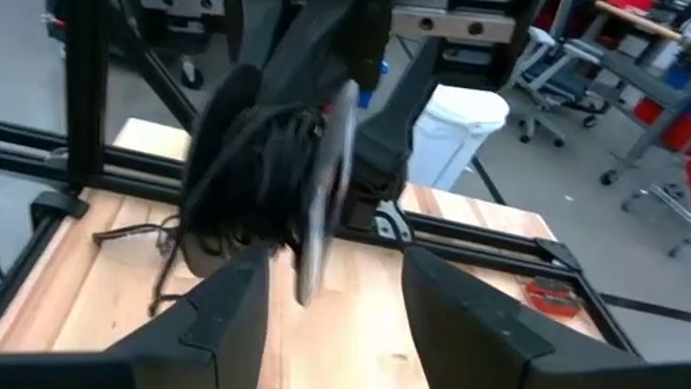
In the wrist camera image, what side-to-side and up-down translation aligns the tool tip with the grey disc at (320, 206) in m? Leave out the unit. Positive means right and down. [-0.004, -0.007]
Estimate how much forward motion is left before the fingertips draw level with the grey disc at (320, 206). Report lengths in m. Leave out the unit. 0.019
